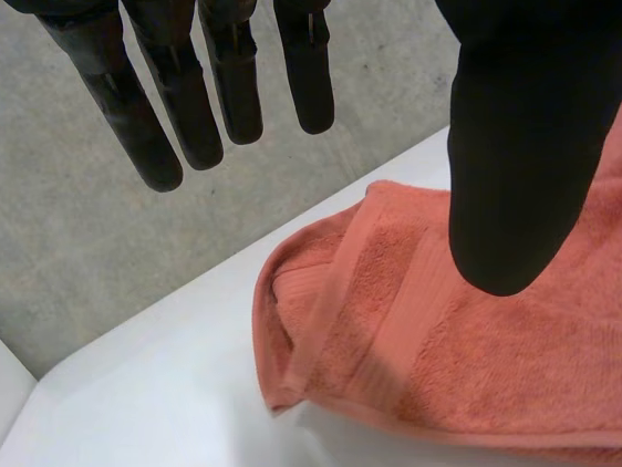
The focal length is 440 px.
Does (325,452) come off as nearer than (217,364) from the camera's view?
Yes

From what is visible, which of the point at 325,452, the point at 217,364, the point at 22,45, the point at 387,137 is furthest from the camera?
the point at 387,137

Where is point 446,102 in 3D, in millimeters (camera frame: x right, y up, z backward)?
(232, 225, -747)

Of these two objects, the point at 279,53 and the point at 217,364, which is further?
the point at 279,53

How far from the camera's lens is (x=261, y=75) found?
0.644 meters

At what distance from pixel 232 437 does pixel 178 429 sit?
0.060 metres

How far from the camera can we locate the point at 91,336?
2.093 ft

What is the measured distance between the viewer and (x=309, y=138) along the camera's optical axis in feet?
2.243

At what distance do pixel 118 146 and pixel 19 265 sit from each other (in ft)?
0.703

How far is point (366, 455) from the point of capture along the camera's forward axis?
230mm

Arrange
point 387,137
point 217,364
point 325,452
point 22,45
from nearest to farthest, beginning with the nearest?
point 325,452 < point 217,364 < point 22,45 < point 387,137

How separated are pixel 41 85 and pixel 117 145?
0.382 ft

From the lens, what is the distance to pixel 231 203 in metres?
0.665

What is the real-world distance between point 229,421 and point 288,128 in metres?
0.470

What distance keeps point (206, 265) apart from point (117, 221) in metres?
0.142

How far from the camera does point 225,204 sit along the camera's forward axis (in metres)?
0.662

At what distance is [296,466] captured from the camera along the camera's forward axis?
0.243 meters

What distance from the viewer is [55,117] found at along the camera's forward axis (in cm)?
57.2

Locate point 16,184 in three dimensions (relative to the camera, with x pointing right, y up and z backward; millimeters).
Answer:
(-395, 66, -572)

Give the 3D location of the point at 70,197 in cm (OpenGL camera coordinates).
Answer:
(-33.4, 5.0, -59.5)

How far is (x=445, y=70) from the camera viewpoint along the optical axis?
736 mm

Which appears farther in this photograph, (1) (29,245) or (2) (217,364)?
(1) (29,245)

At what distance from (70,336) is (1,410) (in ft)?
0.459
